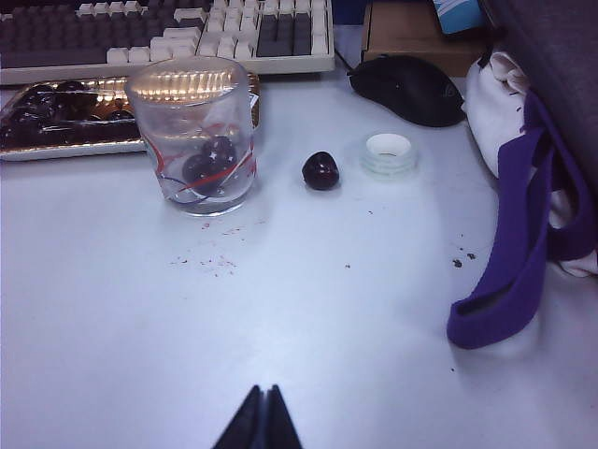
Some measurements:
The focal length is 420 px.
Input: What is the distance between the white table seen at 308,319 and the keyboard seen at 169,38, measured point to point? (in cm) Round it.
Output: Around 38 centimetres.
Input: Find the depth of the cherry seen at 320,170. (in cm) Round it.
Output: 32 centimetres from the camera.
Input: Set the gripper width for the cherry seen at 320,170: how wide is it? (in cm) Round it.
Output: 3 centimetres, roughly.
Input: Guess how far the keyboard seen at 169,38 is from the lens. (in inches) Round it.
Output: 19 inches.
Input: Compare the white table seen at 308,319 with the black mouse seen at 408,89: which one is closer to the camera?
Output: The white table sits closer.
